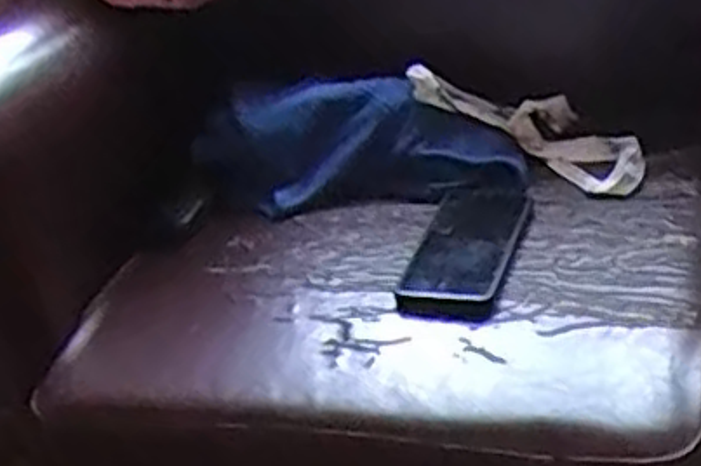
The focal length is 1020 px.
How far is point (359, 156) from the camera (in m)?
0.88
